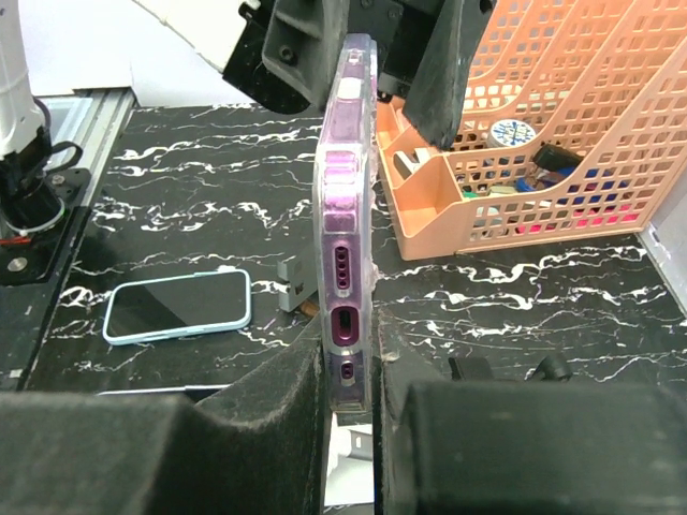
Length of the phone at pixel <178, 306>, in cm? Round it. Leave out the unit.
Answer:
16
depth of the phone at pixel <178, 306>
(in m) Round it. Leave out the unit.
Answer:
0.51
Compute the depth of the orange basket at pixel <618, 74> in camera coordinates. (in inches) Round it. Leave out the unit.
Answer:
20
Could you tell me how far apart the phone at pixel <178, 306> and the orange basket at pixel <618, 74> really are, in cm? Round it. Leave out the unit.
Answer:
55
